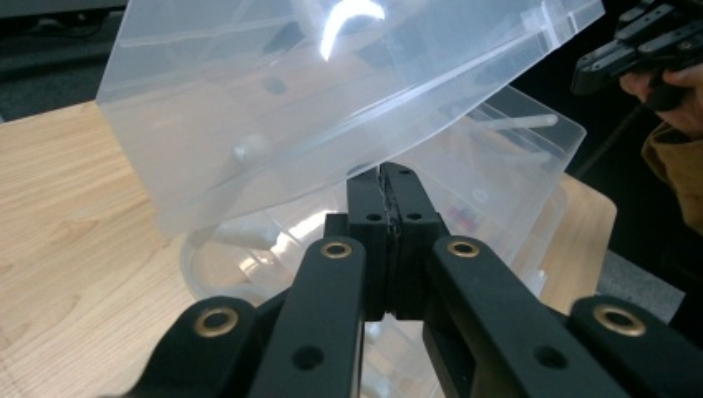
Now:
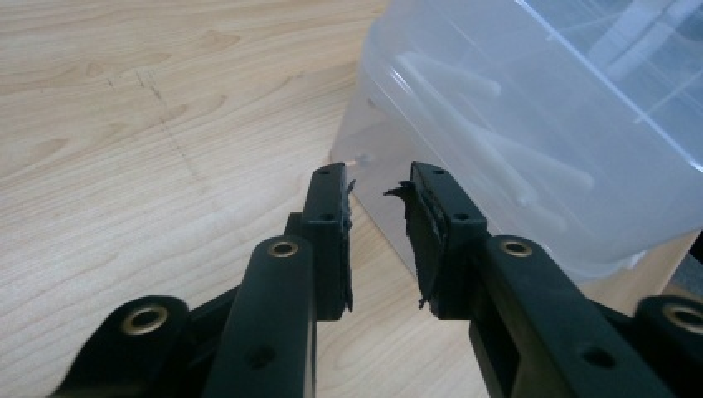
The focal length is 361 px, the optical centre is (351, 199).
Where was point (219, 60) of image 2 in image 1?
[73, 254]
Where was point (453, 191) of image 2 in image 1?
on the gripper
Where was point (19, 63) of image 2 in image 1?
out of view
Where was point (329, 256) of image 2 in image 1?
on the gripper
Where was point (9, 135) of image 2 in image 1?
out of view
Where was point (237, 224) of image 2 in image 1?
out of view
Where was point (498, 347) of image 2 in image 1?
on the gripper
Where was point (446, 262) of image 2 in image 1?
on the gripper
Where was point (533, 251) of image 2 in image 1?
on the gripper
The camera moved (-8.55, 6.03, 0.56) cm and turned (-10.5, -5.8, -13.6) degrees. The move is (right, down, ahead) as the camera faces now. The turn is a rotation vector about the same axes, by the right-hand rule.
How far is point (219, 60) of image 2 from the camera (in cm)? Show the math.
In image 1: (73, 254)
Lens distortion: small
Without the rotation = (73, 254) rotated by (10.5, 5.8, 13.6) degrees = (129, 128)
Shift in x = 129 - 219 = -90 px
Pixels from centre = 129 - 351 = -222 px
Depth = (focal length · move right - pixels from centre · move ahead) / shift = (361 · (-8.55) - (-222) · 0.56) / (-90) = (-3086.55 - (-124.32)) / (-90) = -2962.23 / (-90) = 32.9 cm
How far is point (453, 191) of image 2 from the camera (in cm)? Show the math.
In image 1: it moves with the camera, so can't triangulate
Depth by eye ≈ 9.4 cm
